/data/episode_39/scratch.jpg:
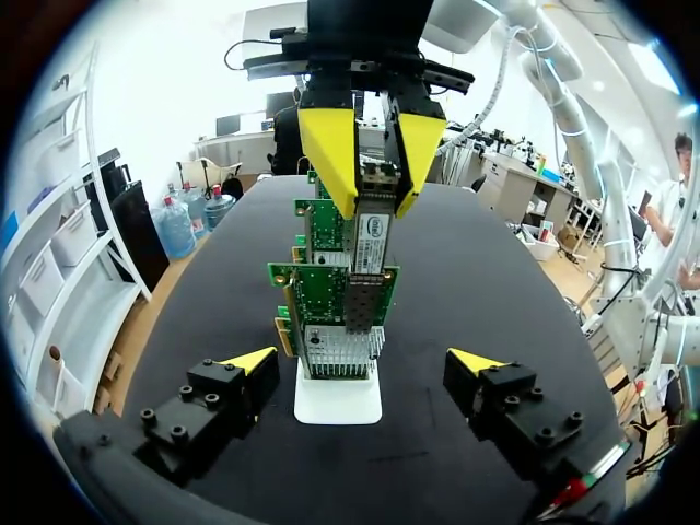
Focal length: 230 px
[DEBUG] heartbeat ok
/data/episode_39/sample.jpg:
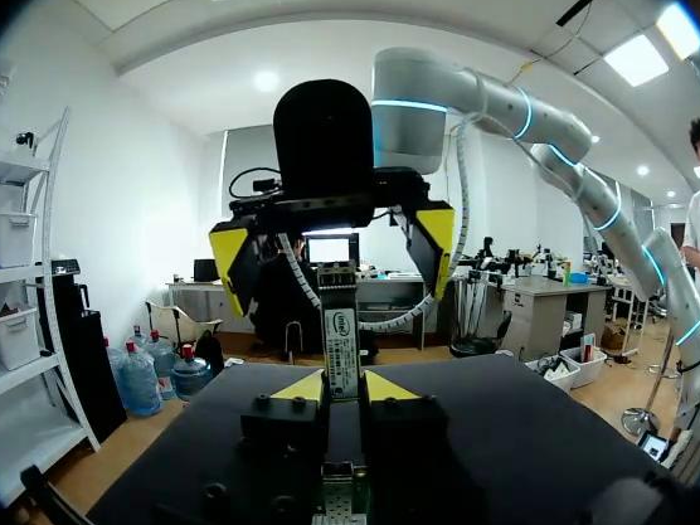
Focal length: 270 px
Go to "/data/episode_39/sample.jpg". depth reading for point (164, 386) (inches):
52.3
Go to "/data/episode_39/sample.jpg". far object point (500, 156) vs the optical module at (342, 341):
point (500, 156)
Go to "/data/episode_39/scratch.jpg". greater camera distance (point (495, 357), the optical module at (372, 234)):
point (495, 357)
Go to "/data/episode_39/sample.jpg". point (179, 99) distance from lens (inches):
71.4
